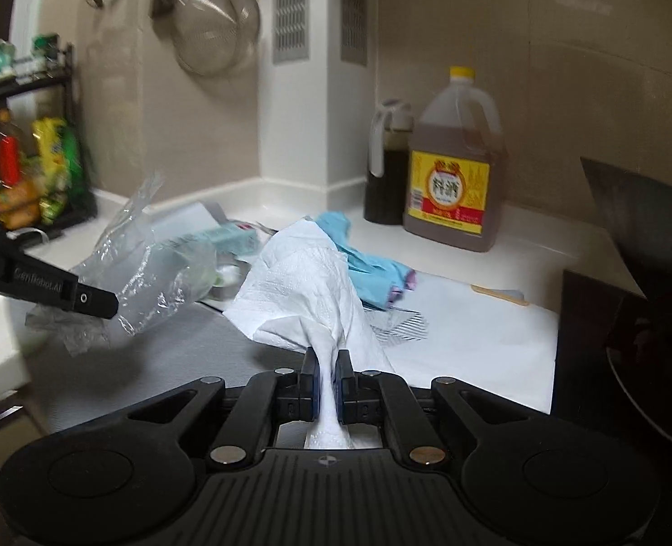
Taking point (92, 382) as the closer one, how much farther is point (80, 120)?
My estimate is 13.3 inches.

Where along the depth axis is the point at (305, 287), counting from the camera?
That's 6.5 inches.

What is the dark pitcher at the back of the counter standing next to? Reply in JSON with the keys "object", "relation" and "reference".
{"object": "dark pitcher", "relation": "next to", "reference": "large plastic jug with a yellow cap"}

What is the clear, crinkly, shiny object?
It is a transparent plastic bag.

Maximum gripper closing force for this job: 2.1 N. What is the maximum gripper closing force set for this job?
2.1 N

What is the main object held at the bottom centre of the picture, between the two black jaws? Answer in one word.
Tissue

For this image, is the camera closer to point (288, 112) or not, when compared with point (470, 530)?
No

